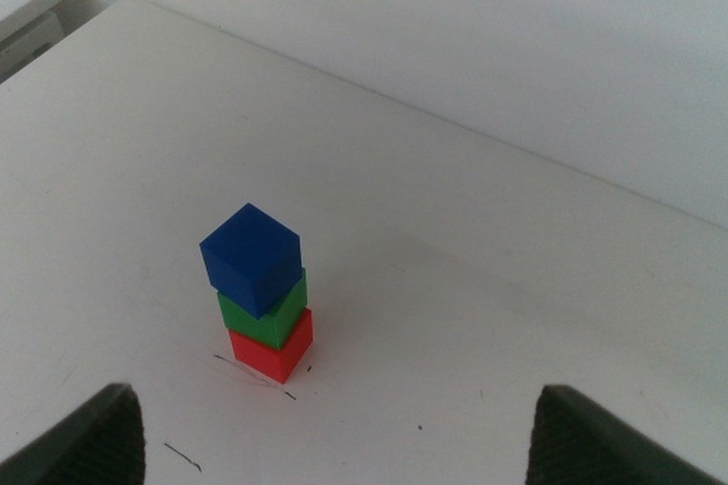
Compute the lateral displacement of the blue cube at column 252, row 249 from the center of the fingertips. Answer in inches.
Left by 1.6 inches

How far is the green cube at column 268, row 329 from the end of the gripper fingers, in inches?
14.3 inches

Moving forward 18 inches along where it's aimed, does the hand stay short of the blue cube at column 252, row 249? Yes or no?
No

